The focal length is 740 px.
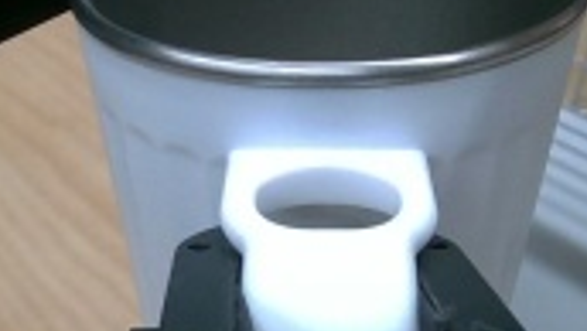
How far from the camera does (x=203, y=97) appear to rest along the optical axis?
0.334 feet

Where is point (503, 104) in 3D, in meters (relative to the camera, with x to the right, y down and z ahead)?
(0.029, -0.008, 0.105)

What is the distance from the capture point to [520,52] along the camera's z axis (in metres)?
0.101

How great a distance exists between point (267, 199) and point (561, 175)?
0.714 feet

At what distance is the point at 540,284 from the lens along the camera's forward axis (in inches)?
9.79

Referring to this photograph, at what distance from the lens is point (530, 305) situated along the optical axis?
0.242 metres

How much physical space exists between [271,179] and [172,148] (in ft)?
0.079

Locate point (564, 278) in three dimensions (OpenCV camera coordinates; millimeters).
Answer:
(91, 38, 251)

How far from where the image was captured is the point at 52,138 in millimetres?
338

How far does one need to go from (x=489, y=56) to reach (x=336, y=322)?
0.042 meters

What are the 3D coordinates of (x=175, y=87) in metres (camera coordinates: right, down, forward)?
(-0.016, -0.011, 0.103)

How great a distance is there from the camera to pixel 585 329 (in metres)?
0.235

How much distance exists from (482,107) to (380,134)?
0.014 meters

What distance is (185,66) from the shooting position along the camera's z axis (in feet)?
0.326

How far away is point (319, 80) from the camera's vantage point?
0.098 metres

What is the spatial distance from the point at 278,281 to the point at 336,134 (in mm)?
28

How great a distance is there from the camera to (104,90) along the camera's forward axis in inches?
4.78
